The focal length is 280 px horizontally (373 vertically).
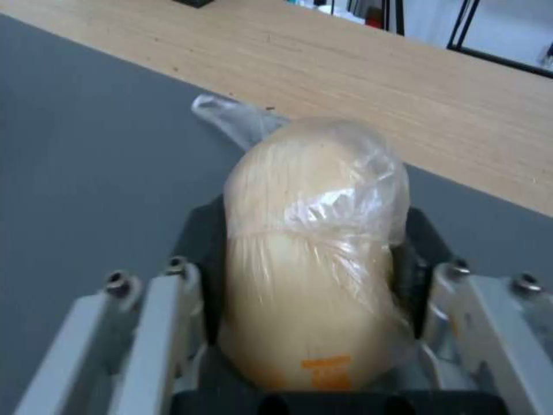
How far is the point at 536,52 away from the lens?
2.104 meters

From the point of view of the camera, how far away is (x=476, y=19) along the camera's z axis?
84.34 inches

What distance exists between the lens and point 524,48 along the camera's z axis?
2115 millimetres
